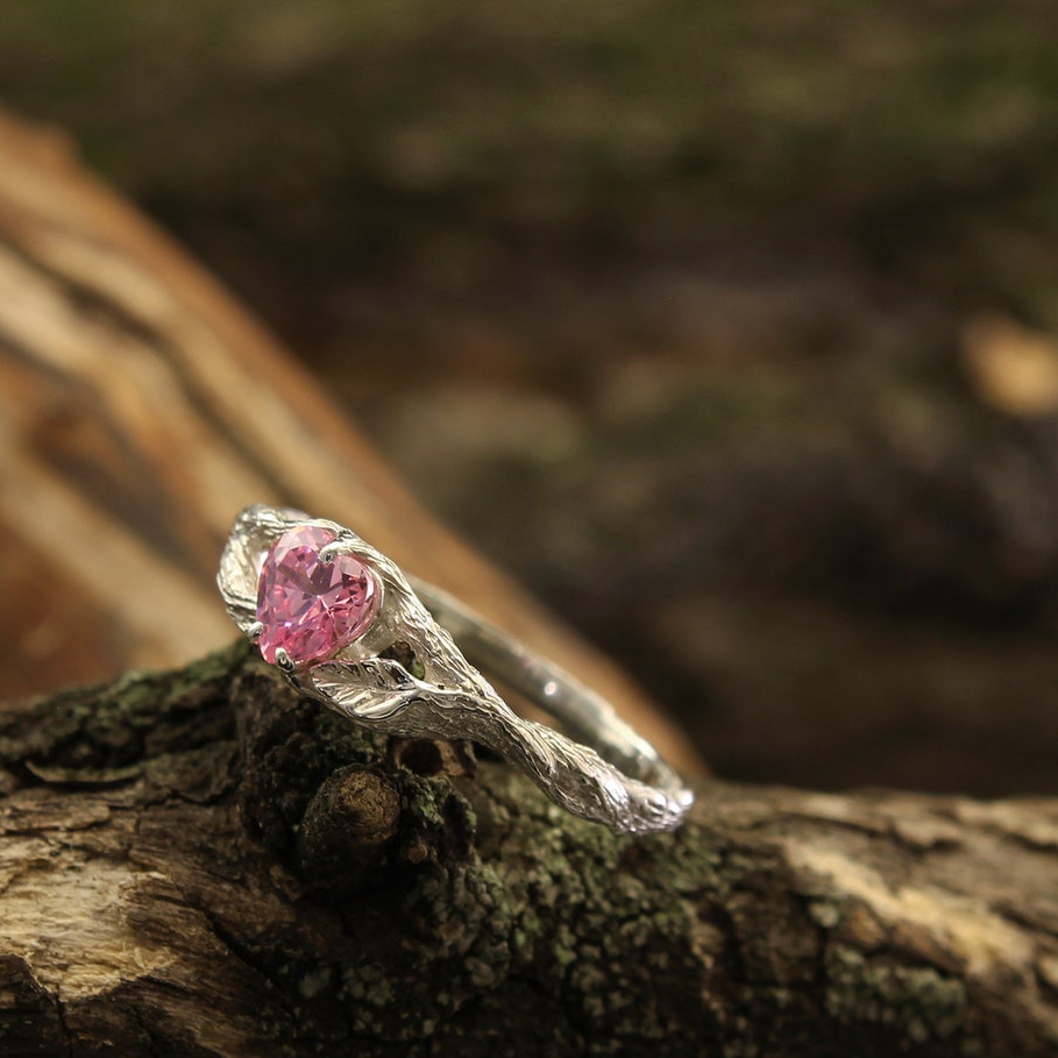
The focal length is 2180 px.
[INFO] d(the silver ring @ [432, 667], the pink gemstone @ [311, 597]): 5 millimeters
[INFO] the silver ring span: 20 millimeters
